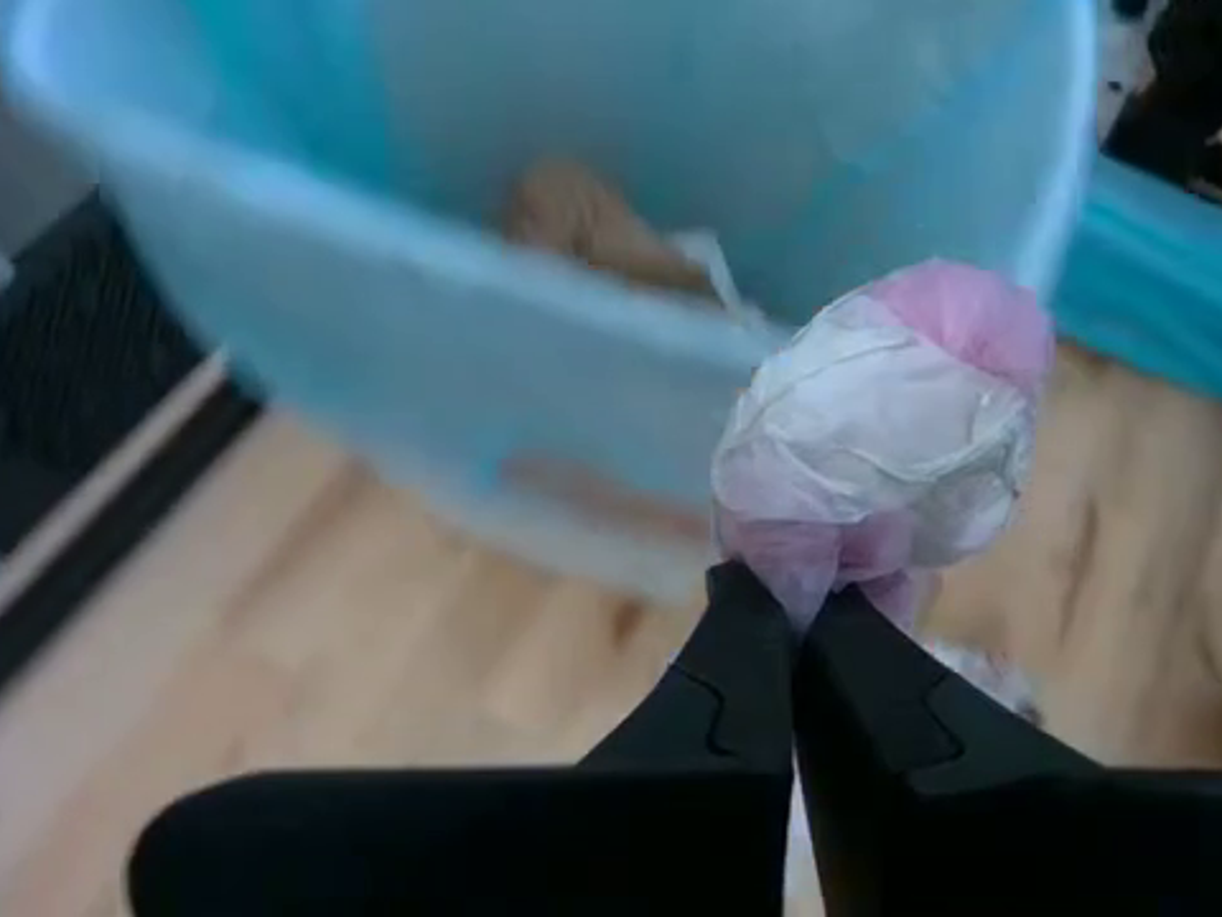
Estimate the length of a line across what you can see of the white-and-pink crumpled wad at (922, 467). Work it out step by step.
Physical size ≈ 3.5 cm
Edges: (790, 343), (994, 535)
Size in the image = √((994 - 790)² + (535 - 343)²) = 280 px
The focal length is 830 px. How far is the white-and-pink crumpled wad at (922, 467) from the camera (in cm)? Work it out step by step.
Depth = focal length × physical size / size in the image = 830 × 3.5 / 280 = 10.4 cm
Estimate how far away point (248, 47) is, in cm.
20.5
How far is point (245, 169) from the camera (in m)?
0.148
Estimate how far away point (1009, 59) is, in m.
0.237
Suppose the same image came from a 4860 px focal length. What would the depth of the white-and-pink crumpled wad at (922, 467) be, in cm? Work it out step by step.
Depth = focal length × physical size / size in the image = 4860 × 3.5 / 280 = 60.8 cm
